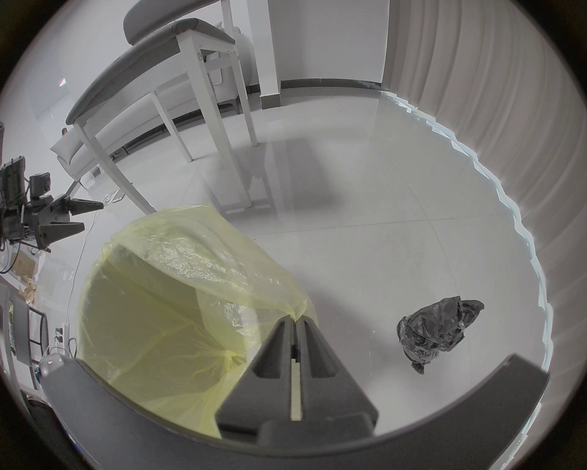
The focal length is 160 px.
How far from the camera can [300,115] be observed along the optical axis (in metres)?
0.802

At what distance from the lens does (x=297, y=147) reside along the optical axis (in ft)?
1.958

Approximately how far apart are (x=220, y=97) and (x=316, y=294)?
4.127 ft

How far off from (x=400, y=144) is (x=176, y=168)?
1.084 m

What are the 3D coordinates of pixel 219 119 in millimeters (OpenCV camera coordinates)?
(-141, -223, 244)

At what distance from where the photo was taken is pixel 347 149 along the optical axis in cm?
57.2

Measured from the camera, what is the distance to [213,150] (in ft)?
2.204

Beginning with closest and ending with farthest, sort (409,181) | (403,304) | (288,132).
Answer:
(403,304) < (409,181) < (288,132)

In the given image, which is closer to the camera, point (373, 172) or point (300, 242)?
point (300, 242)

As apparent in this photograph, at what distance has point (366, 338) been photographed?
0.255m

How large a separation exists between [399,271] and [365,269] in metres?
0.084

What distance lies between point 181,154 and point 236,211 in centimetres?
64.4

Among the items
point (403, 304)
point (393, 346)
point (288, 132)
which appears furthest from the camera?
point (288, 132)

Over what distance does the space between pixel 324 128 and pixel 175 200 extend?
0.741 m

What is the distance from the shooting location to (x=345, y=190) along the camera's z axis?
0.452 meters

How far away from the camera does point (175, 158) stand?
695 millimetres

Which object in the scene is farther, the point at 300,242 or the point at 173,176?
the point at 173,176

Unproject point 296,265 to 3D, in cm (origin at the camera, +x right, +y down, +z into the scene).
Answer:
(0.6, 6.5, 34.7)

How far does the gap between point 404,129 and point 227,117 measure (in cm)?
117.4

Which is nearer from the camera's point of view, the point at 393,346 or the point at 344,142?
the point at 393,346

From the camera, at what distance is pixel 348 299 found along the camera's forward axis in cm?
29.8

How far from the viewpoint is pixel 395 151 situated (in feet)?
1.835

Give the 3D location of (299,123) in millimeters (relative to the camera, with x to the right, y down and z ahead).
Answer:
(33, -597, 735)
